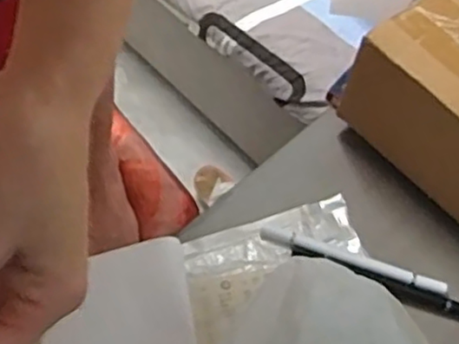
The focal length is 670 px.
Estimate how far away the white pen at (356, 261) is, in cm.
49.4
